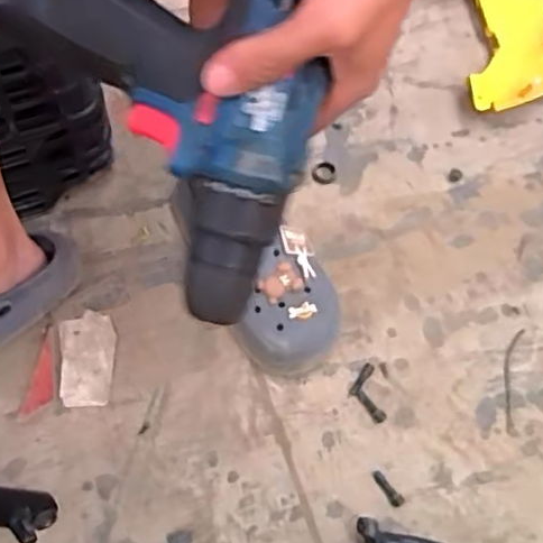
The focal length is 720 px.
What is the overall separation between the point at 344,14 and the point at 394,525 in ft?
1.657

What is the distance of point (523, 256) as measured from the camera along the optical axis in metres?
0.844

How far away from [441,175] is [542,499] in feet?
1.263

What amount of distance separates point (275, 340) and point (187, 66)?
16.12 inches

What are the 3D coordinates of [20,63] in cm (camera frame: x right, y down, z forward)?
(-25.1, -20.8, 70.7)

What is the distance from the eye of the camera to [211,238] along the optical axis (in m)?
0.357

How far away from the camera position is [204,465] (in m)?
0.694

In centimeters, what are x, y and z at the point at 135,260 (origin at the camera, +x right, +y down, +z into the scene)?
(-15.5, -1.2, 80.9)

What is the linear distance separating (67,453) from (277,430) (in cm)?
20.8

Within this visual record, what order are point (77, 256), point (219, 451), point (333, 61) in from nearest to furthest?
point (333, 61) → point (219, 451) → point (77, 256)

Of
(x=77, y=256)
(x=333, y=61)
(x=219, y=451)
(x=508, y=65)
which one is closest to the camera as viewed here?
(x=333, y=61)

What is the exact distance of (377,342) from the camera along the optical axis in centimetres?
77.1

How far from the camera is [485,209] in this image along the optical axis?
2.818ft

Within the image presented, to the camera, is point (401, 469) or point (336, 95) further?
point (401, 469)

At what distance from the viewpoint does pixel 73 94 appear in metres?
0.757

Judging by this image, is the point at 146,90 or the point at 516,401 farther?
the point at 516,401

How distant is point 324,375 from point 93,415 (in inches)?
9.46

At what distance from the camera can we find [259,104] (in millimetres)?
336

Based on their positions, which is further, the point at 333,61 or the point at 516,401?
the point at 516,401

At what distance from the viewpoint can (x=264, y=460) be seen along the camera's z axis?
0.696m

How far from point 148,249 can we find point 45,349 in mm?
164

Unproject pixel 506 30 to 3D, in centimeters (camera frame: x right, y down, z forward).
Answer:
(31.2, -32.1, 98.9)

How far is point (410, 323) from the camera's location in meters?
0.782
